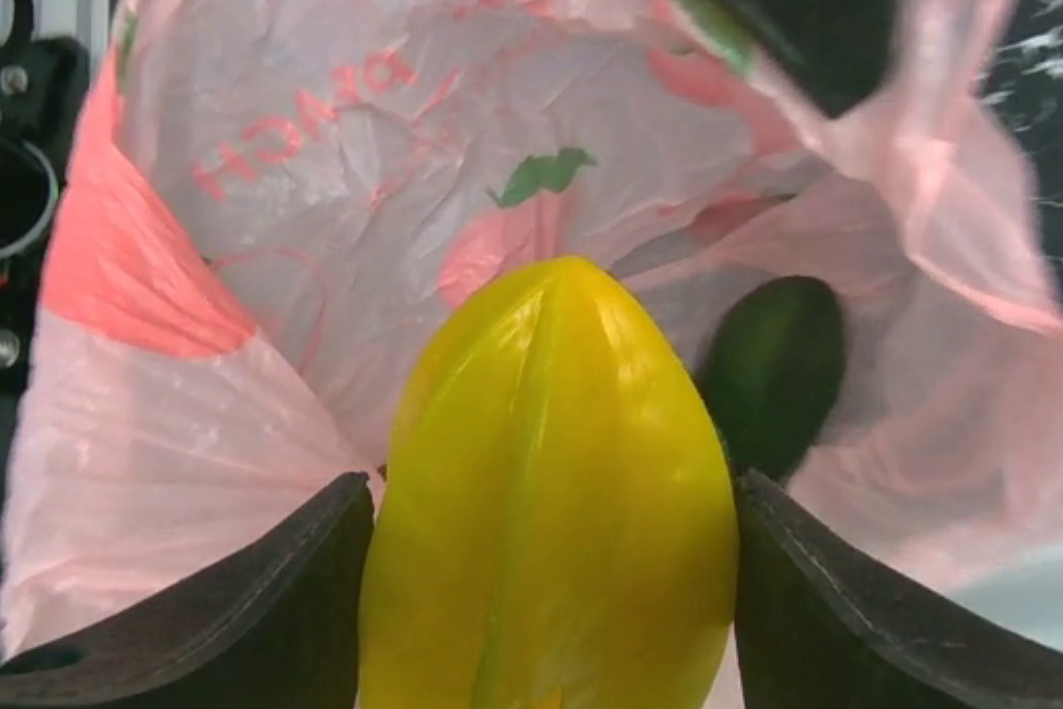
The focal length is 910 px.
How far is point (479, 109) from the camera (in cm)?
27.0
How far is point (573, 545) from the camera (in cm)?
12.1
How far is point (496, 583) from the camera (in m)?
0.120
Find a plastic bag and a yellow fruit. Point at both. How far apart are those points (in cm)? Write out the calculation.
Plastic bag: pixel (419, 100), depth ≈ 25.7 cm
Yellow fruit: pixel (548, 583), depth ≈ 12.1 cm
Offset in the image plane ≈ 11.3 cm
Depth offset = 25.7 - 12.1 = 13.6 cm
Distance = √(offset in the image plane² + depth offset²) = √(11.3² + 13.6²) = 17.7 cm
